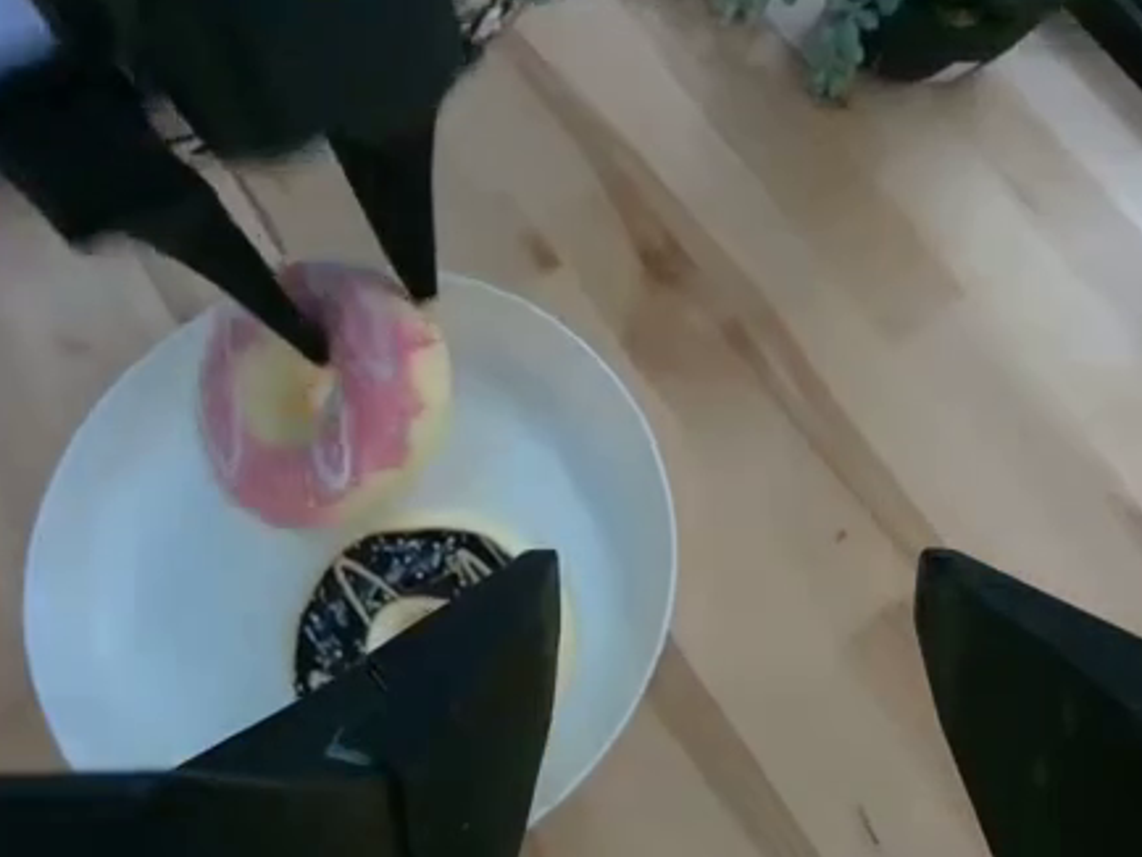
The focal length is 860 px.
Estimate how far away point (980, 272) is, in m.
0.341
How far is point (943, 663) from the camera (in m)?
0.098
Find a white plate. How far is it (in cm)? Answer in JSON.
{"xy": [169, 584], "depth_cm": 26.9}
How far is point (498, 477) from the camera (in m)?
0.294
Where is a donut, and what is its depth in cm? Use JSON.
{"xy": [322, 432], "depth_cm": 24.9}
